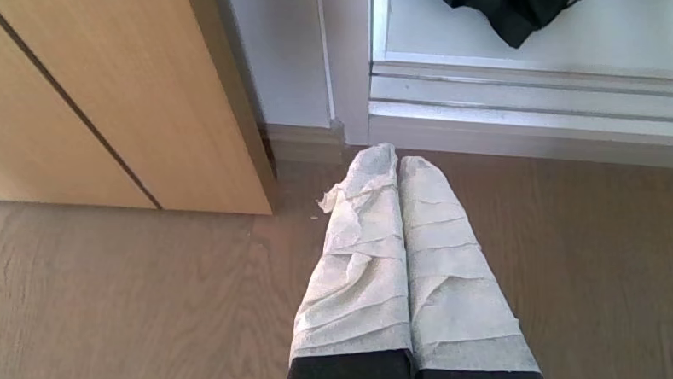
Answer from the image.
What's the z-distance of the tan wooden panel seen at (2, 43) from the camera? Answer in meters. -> 0.431
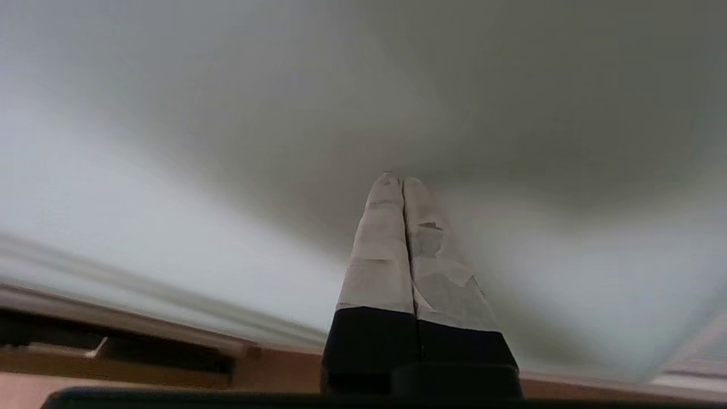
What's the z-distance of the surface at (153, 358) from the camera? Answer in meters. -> 0.897
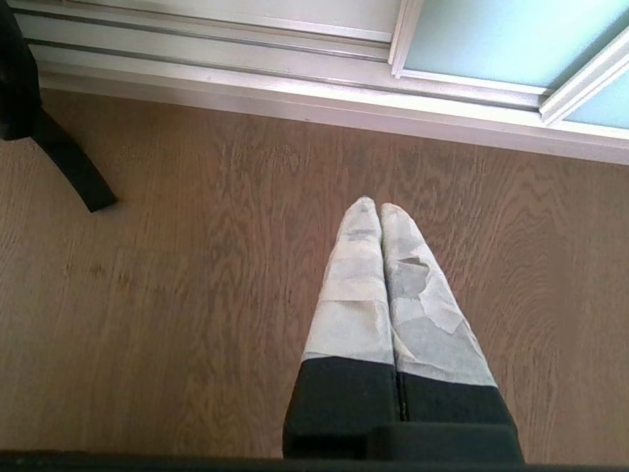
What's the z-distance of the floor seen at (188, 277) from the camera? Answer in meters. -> 0.614
